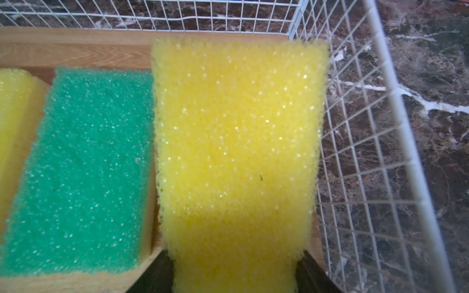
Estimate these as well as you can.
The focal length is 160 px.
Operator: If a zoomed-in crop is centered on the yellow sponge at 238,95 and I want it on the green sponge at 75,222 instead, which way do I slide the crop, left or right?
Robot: Left
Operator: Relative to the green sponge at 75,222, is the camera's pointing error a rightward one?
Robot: Yes
